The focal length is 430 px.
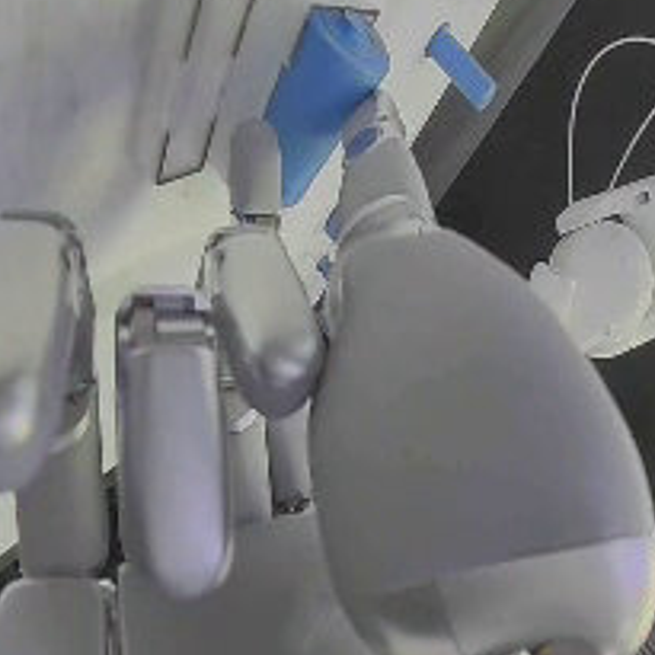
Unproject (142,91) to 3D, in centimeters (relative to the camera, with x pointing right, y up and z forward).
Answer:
(-5.2, 5.2, 10.6)

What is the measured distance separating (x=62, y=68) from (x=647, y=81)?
2.618 feet

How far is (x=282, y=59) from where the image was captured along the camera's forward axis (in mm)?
122

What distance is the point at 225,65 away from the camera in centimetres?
11.0

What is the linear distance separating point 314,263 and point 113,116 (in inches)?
9.98

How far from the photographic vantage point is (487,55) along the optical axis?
356mm

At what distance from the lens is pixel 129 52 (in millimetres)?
94

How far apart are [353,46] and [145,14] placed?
60 millimetres

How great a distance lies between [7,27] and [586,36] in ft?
2.602

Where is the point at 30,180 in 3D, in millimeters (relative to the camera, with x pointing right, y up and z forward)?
(-79, 29, 96)

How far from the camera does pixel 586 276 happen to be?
30.3cm

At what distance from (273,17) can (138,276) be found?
0.338 ft

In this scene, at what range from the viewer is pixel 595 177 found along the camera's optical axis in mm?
651

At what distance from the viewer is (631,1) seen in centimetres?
51.1

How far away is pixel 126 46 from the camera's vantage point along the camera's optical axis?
9.2 centimetres

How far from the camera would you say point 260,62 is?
4.62 inches

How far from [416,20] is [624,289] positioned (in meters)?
0.233

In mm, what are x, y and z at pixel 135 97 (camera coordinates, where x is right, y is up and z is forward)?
(-54, 50, 106)
